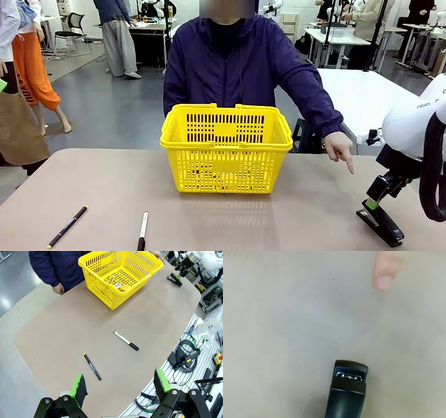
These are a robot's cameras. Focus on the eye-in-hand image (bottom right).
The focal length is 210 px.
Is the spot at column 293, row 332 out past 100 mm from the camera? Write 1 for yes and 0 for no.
1

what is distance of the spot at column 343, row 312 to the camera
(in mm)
The distance from the camera to the spot at column 343, row 312 is 203 mm.

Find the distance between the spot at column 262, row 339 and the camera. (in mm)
Seen from the camera, the spot at column 262, row 339 lies at a depth of 212 mm.

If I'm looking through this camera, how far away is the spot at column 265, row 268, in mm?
The image puts the spot at column 265, row 268 at a depth of 208 mm.

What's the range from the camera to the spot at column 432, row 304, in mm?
The range from the camera to the spot at column 432, row 304 is 194 mm.

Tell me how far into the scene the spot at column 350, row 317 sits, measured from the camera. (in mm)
In this image, the depth of the spot at column 350, row 317 is roughly 202 mm.

